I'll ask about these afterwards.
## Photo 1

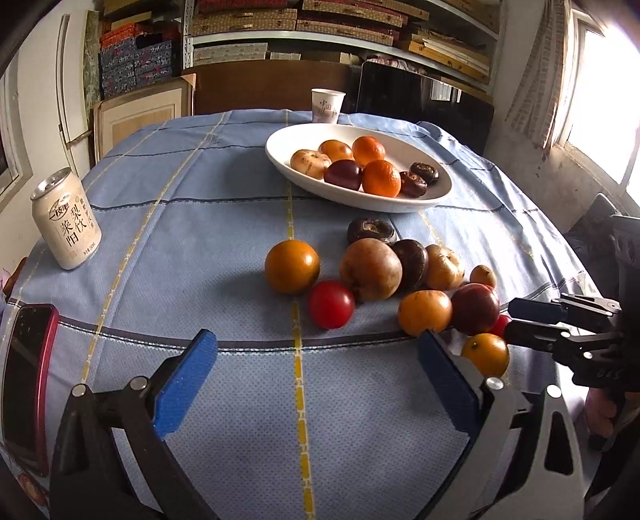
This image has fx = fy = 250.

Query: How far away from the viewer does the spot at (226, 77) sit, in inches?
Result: 36.3
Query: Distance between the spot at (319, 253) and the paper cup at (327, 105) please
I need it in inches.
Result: 15.1
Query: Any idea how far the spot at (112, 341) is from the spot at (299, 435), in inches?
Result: 5.7
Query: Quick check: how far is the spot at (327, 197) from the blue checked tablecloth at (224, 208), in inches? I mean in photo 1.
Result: 4.2
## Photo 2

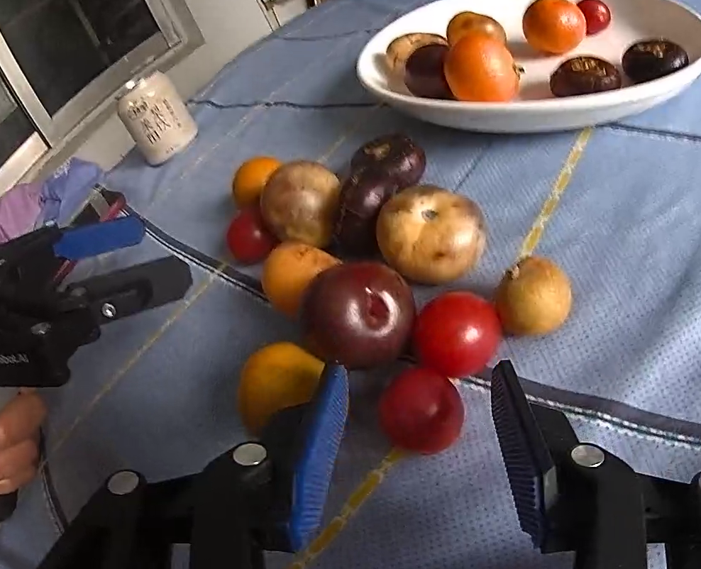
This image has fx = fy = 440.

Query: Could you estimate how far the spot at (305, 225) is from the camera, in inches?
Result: 7.8
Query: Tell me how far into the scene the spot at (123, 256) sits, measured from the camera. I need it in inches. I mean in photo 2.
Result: 12.5
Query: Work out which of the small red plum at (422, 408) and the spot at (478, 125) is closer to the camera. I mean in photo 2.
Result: small red plum at (422, 408)
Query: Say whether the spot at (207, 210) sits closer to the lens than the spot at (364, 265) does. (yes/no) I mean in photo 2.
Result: No.
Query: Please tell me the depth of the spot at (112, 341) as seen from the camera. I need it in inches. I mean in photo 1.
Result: 4.9
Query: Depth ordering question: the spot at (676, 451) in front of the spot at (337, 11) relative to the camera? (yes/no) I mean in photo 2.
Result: Yes.
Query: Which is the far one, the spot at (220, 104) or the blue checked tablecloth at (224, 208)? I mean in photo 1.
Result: spot at (220, 104)
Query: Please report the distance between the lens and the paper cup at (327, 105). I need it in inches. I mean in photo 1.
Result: 16.8
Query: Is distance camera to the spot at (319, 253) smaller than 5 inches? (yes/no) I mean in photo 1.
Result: No.
